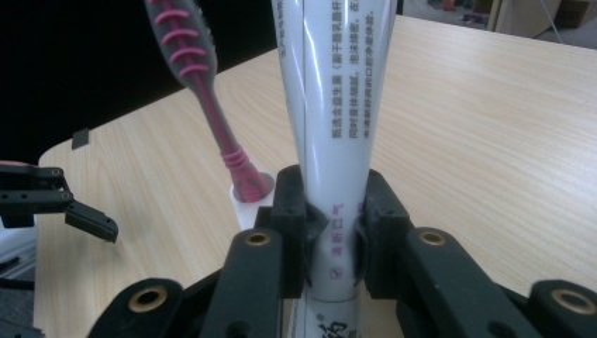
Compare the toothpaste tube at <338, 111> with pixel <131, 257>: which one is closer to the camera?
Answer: The toothpaste tube at <338, 111>.
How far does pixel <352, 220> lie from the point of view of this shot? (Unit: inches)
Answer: 3.2 in.
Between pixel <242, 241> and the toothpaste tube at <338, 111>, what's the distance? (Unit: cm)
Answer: 3.9 cm.
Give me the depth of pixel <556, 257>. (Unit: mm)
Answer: 188 mm.
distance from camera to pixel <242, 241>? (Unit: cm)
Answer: 6.8 cm.
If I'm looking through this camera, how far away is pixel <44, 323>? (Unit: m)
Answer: 0.220 m.
